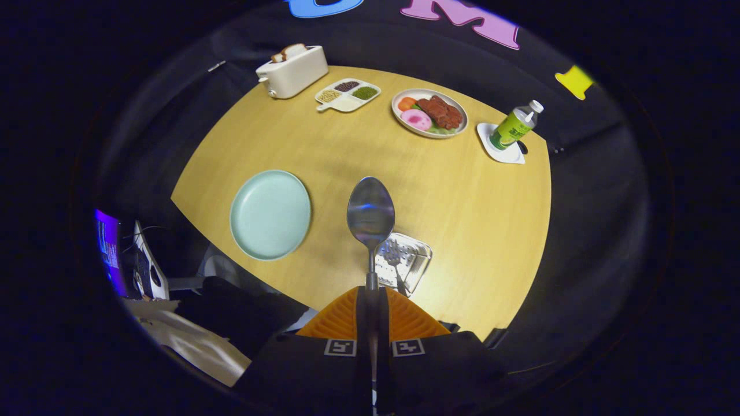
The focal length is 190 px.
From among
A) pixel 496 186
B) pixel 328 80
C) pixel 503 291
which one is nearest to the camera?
pixel 503 291

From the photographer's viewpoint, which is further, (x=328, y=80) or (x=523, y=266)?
(x=328, y=80)

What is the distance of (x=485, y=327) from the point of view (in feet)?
0.986

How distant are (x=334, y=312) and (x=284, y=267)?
297 millimetres

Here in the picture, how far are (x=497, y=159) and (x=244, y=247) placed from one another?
63.4 cm

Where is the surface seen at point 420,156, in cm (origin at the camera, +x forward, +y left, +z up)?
(39.5, -10.3, 15.2)

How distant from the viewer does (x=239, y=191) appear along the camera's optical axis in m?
0.348

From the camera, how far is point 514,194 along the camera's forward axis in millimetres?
374

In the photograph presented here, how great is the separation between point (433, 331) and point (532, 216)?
0.477 metres

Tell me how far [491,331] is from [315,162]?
61.2cm

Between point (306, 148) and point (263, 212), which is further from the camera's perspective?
point (306, 148)

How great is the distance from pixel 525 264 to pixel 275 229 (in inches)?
22.84

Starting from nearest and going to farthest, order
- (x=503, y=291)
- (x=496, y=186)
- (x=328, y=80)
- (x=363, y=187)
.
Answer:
1. (x=363, y=187)
2. (x=503, y=291)
3. (x=496, y=186)
4. (x=328, y=80)

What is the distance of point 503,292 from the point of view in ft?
1.054

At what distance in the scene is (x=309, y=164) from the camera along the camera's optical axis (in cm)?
39.0

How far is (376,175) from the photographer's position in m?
0.384

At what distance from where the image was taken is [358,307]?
10.5cm

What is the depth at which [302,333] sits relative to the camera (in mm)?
74

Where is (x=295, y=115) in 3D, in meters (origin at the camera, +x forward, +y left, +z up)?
(0.425, 0.220, 0.319)

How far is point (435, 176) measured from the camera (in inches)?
15.13

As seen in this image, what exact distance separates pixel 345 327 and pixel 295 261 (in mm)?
301

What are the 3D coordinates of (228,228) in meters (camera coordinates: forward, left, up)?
(0.359, 0.352, -0.036)

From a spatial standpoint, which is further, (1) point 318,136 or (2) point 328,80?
(2) point 328,80
